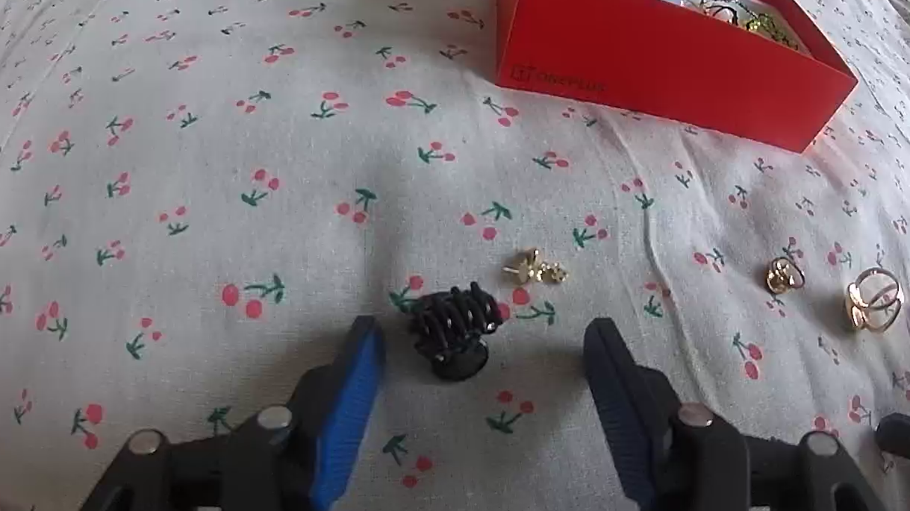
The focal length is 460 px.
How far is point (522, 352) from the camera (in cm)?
12.0
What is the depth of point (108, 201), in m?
0.123
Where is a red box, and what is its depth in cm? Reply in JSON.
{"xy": [573, 36], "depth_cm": 16.6}
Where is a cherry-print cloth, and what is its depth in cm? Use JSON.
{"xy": [216, 123], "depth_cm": 14.6}
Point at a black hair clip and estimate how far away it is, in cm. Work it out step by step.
Location: (449, 322)
Edges: (415, 346), (502, 320)
Size in the image = √((502 − 415)² + (346 − 320)²) = 91 px
Physical size ≈ 2.3 cm
Depth = focal length × physical size ÷ size in the image = 460 × 2.3 ÷ 91 = 11.6 cm
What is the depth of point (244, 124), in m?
0.147
